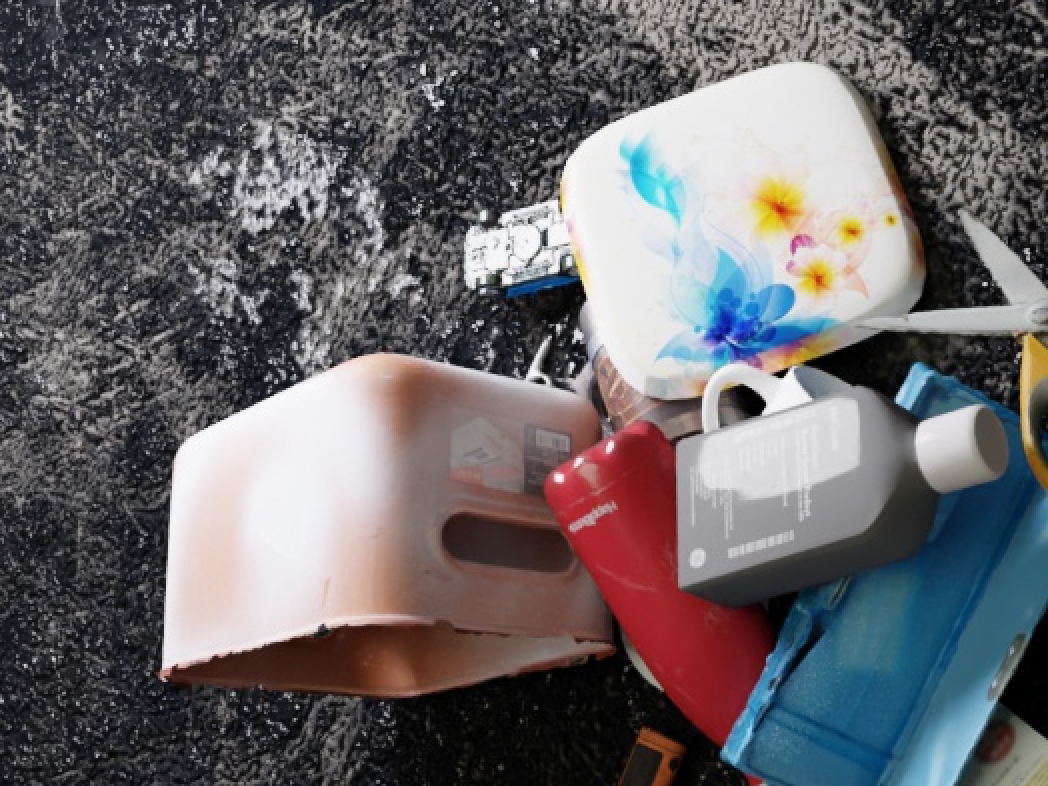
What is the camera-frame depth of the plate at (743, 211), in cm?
103.0
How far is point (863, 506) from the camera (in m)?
0.881
